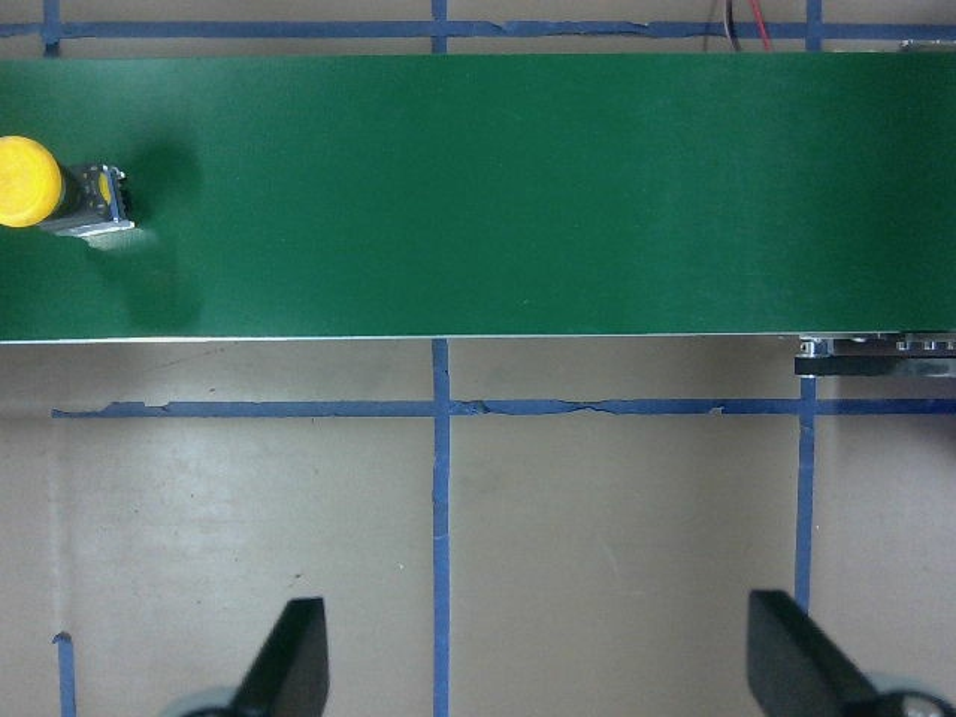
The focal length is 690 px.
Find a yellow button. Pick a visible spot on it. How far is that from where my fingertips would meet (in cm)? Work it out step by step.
Where the fingertips would meet: at (533, 613), depth ≈ 16.0 cm
Yellow button: at (32, 179), depth ≈ 30.8 cm
Ahead = object depth - fingertip depth = 30.8 - 16.0 = 14.8 cm
Right of the fingertips ≈ -21.5 cm
Down from the fingertips ≈ -13.8 cm
Distance = sqrt(ahead^2 + right^2 + down^2) = sqrt(14.8^2 + (-21.5)^2 + (-13.8)^2) = 29.5 cm
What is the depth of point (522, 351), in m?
0.448
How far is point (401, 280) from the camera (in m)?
0.368
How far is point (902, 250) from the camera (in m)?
0.373
